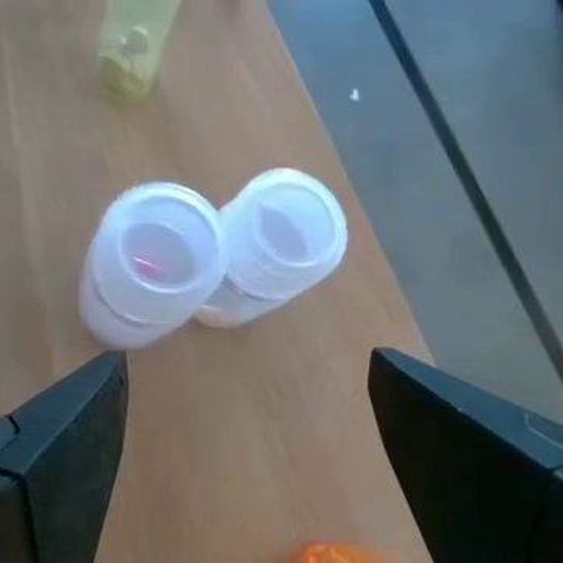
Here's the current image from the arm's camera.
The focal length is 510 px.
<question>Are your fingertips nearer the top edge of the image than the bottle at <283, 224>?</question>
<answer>No.</answer>
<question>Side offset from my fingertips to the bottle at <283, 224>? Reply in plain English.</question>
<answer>I'd say 0.009 m to the right.</answer>
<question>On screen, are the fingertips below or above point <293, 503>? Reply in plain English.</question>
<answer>The fingertips appear above point <293, 503> in the image.</answer>
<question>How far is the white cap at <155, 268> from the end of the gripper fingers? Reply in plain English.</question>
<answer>Close to 0.033 m.</answer>
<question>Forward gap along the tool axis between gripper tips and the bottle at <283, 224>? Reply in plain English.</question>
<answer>Roughly 0.034 m.</answer>
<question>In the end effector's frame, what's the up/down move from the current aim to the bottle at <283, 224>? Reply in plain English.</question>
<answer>A correction of 0.023 m up.</answer>
